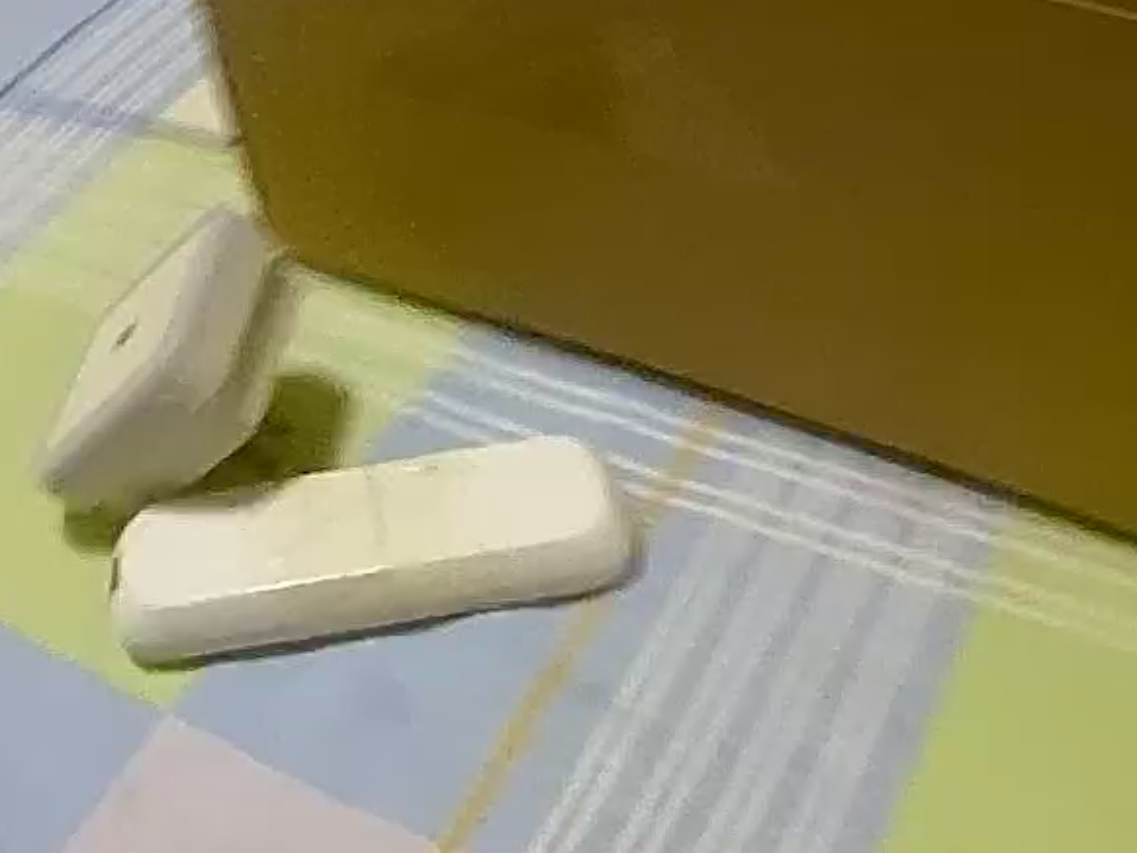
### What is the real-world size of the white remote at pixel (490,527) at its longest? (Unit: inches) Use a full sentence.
Based on the photo, the length of the white remote at pixel (490,527) is estimated at 4.4 inches.

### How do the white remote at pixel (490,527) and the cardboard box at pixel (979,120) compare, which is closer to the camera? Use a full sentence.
In the comparison between the white remote at pixel (490,527) and the cardboard box at pixel (979,120), the closer to the camera is the cardboard box.

